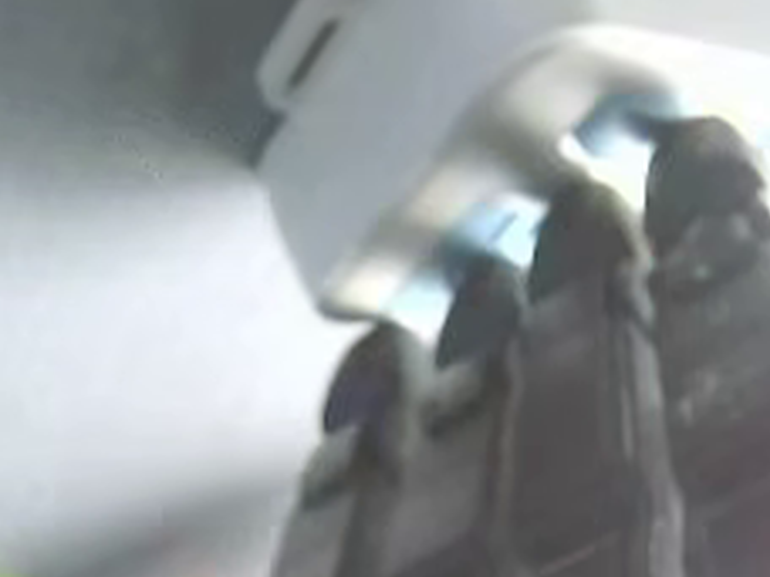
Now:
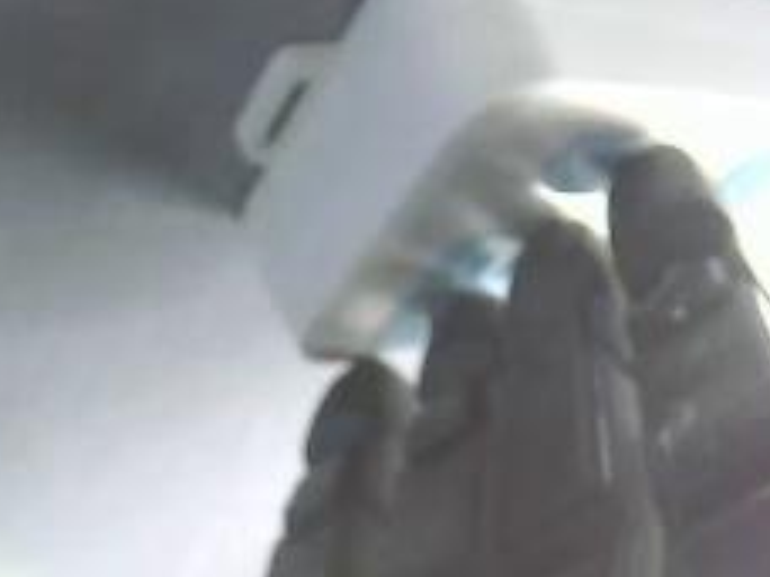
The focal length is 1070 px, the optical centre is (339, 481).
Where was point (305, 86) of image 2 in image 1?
[334, 27]
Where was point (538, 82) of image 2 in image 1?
[578, 27]
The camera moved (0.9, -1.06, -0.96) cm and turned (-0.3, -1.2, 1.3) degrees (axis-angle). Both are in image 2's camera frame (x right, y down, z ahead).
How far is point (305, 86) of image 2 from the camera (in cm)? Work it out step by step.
Match in image 1: (334, 27)
Lens distortion: small
With the camera's turn undone = (334, 27) rotated by (0.3, 1.2, -1.3) degrees = (346, 20)
Parallax in y = 20 - 86 = -66 px
Pixels from centre = 20 - 481 = -461 px
Depth = (focal length * move down - pixels from centre * move ahead) / parallax = (1070 * (-1.06) - (-461) * (-0.96)) / (-66) = (-1134.2 - 442.56) / (-66) = -1576.76 / (-66) = 23.9 cm
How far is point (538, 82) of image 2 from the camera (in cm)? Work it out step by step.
Match in image 1: (578, 27)
Lens distortion: too large to triangulate
Estimated depth: about 20.6 cm
